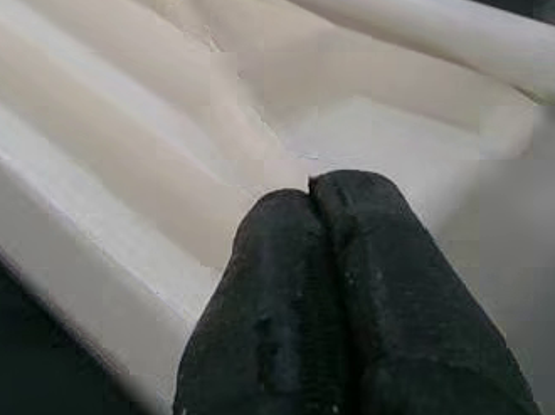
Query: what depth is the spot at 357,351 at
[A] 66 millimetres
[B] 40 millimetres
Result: [A] 66 millimetres
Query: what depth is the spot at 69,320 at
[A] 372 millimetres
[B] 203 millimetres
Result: [B] 203 millimetres
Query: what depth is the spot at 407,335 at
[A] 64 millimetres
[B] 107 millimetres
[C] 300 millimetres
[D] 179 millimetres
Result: [A] 64 millimetres
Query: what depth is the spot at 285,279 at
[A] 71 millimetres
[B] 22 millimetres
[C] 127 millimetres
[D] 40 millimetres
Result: [A] 71 millimetres
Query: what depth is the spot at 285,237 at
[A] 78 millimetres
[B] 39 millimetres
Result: [A] 78 millimetres
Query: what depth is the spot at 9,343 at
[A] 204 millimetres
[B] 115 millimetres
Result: [A] 204 millimetres
